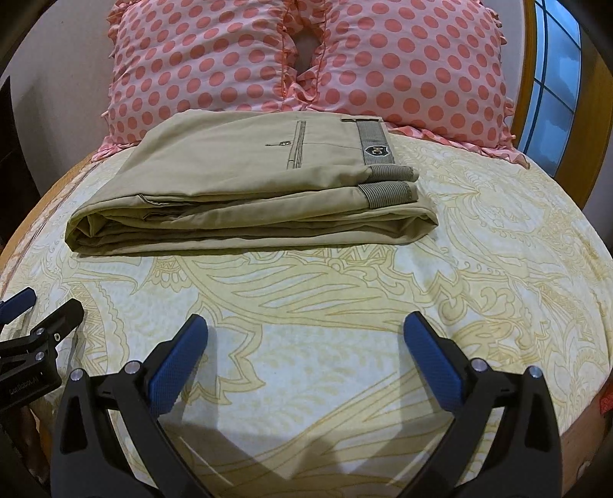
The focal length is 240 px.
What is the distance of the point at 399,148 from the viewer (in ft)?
0.884

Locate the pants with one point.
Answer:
(245, 184)

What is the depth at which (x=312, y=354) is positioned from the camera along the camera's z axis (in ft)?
0.325

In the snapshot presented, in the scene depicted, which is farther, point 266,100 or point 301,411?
point 266,100

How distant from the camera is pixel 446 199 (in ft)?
0.609

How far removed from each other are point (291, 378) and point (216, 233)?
0.102 meters

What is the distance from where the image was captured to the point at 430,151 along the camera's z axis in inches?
10.80

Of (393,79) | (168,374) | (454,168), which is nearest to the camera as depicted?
(168,374)

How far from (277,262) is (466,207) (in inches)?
6.92

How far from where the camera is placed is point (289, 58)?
0.336 meters

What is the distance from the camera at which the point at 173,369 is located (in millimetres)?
69

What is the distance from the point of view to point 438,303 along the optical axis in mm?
111

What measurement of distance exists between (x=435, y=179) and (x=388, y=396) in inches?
8.43

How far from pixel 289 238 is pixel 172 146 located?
21.1 cm

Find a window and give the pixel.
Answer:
[552, 88]

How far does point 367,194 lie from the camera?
0.462 feet

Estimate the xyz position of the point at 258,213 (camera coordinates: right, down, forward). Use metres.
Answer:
(-0.028, -0.023, 0.140)

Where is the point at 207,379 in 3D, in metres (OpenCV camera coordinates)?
(-0.044, 0.058, 0.088)
